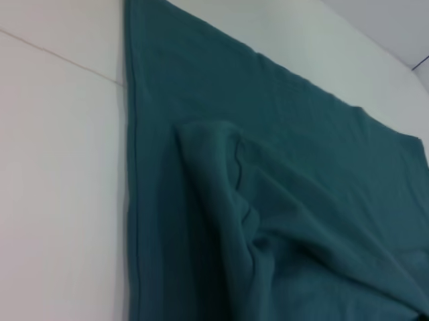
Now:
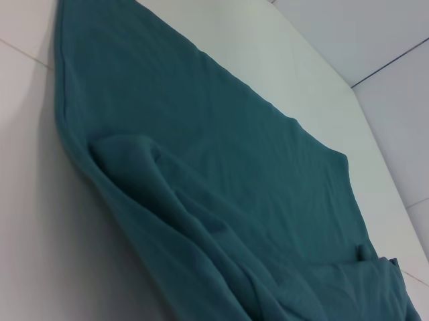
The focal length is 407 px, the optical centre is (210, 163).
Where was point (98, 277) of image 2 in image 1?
[198, 271]
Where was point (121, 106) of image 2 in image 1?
[193, 112]
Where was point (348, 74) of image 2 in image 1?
[408, 57]
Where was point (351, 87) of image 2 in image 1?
[412, 69]
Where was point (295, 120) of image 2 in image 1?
[361, 108]
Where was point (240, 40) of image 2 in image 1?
[292, 37]
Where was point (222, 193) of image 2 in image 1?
[300, 186]
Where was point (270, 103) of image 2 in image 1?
[332, 94]
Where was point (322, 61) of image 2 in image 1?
[377, 46]
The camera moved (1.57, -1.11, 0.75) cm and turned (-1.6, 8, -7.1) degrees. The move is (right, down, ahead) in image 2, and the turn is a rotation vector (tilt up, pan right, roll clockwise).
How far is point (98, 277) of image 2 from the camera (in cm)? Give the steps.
Match in image 1: (198, 271)
Lens distortion: small
Without the rotation = (198, 271) rotated by (1.6, -8, 7.1) degrees = (128, 255)
Parallax in x = 128 - 98 = 30 px
Pixels from centre = 128 - 210 = -82 px
Depth = (focal length * move right - pixels from centre * move ahead) / parallax = (407 * 1.57 - (-82) * 0.75) / 30 = (638.99 - (-61.5)) / 30 = 700.49 / 30 = 23.3 cm
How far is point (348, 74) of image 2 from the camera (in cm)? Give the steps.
Match in image 1: (408, 57)
Lens distortion: small
Without the rotation = (408, 57) rotated by (1.6, -8, 7.1) degrees = (354, 72)
Parallax in x = 354 - 348 = 6 px, too small to triangulate
Depth by eye: about 112.3 cm
